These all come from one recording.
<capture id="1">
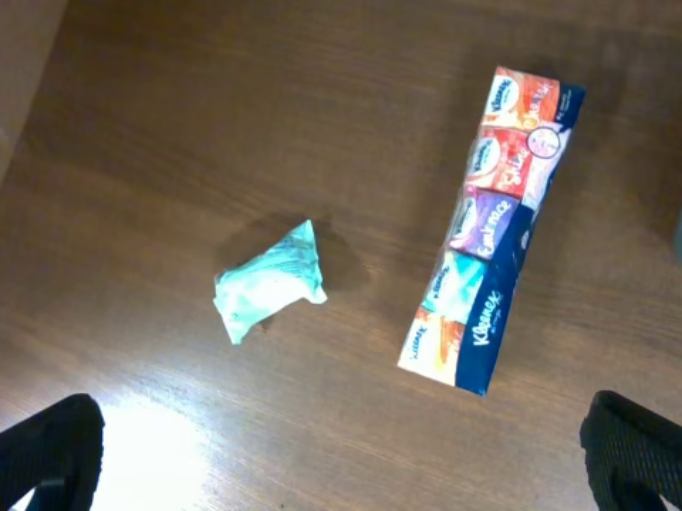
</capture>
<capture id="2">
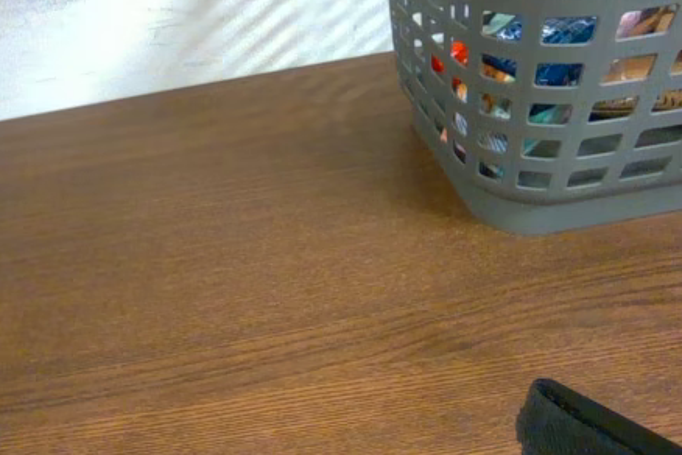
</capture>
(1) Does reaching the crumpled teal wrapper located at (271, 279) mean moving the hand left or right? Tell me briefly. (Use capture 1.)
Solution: Left, judging by the image.
